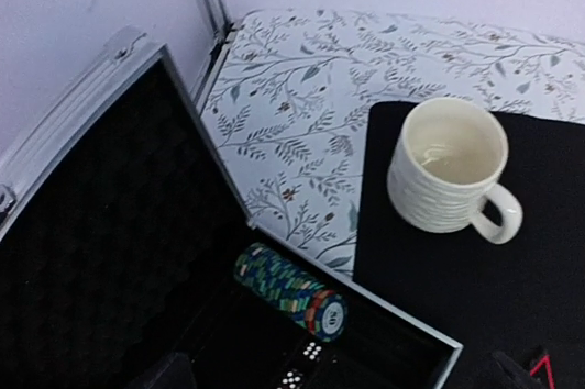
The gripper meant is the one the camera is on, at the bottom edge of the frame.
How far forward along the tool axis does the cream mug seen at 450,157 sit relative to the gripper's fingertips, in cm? around 27.1 centimetres
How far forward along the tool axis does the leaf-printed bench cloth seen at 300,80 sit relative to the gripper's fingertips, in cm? around 39.6 centimetres
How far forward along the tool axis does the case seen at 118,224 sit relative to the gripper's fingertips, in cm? around 9.3 centimetres
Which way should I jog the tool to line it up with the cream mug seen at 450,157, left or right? right
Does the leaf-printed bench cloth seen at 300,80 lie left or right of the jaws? left
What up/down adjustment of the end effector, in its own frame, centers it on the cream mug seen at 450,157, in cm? 4.0 centimetres down
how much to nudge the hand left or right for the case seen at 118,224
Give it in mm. 119 millimetres left
